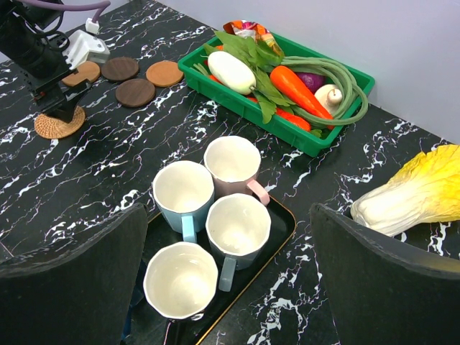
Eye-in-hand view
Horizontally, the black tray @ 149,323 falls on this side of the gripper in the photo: left
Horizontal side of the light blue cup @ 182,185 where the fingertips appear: right
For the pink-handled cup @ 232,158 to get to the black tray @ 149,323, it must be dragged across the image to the left.
